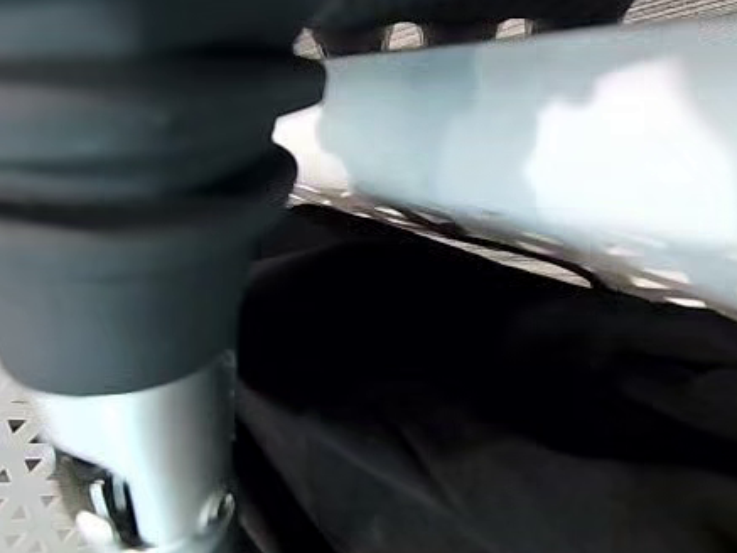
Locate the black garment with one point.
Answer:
(564, 474)

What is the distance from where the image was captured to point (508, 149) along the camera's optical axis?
0.082 meters

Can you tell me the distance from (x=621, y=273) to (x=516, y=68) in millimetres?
37

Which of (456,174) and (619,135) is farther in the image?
(456,174)

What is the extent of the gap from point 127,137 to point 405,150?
6.2cm

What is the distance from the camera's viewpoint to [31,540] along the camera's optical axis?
0.621ft

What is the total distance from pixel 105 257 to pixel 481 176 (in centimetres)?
6.1

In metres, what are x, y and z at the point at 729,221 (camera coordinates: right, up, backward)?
(0.047, 0.007, -0.067)

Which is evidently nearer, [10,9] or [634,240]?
[10,9]

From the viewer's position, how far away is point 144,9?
43 millimetres

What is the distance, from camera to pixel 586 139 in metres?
0.072

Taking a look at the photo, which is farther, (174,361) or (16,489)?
(16,489)

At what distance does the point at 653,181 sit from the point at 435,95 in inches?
1.54

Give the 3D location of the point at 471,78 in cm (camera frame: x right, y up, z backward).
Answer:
(1.6, 3.1, -8.6)

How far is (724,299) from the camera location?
7.8cm

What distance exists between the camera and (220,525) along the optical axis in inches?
2.67

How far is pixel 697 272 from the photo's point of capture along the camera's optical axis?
7.5cm

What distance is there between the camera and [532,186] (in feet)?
0.263
